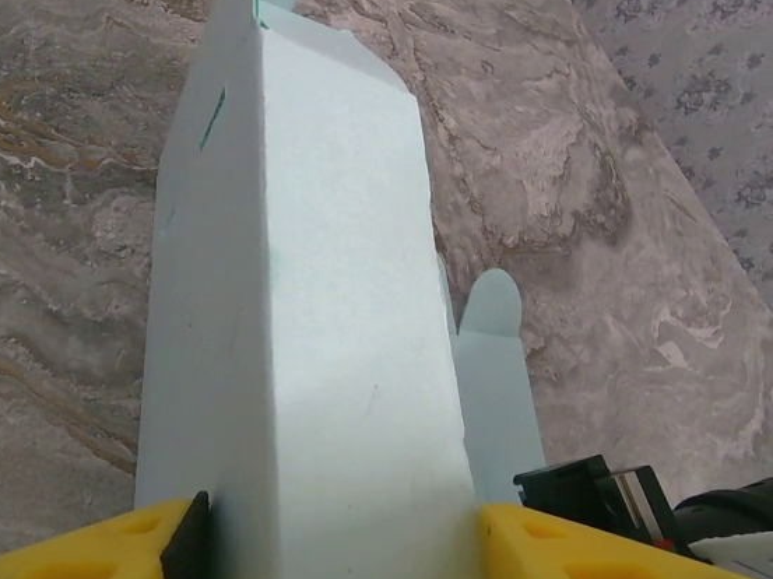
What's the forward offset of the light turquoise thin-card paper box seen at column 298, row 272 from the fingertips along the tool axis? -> 1.5 centimeters
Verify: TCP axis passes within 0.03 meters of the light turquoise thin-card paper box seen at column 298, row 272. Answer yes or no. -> no
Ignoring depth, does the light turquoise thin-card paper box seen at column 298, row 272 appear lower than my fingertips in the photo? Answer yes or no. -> no
